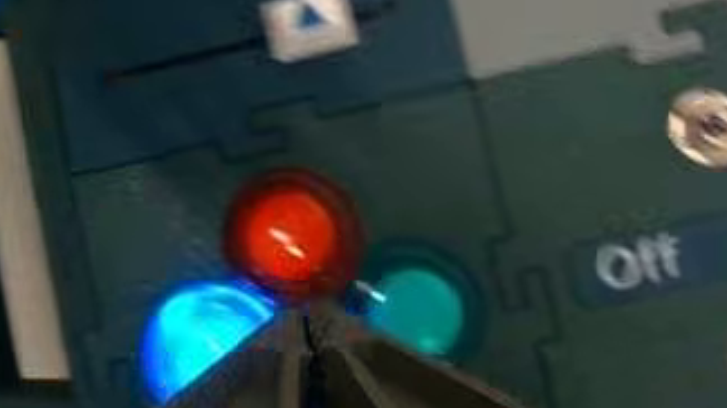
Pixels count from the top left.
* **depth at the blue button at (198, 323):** 21.9 cm
